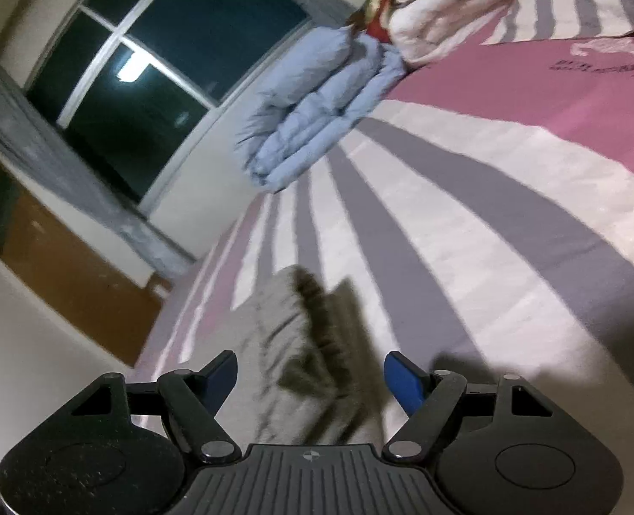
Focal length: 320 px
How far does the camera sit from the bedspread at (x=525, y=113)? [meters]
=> Roughly 0.261 meters.
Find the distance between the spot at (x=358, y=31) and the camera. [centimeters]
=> The spot at (x=358, y=31) sits about 71.4 centimeters away.
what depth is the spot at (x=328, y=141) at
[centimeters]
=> That's 80.4 centimeters.
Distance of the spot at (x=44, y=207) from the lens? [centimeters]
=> It's about 161.7 centimeters away.
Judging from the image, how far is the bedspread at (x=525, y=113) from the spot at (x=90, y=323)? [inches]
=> I get 110.1 inches.
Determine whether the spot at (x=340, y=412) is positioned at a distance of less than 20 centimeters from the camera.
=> yes
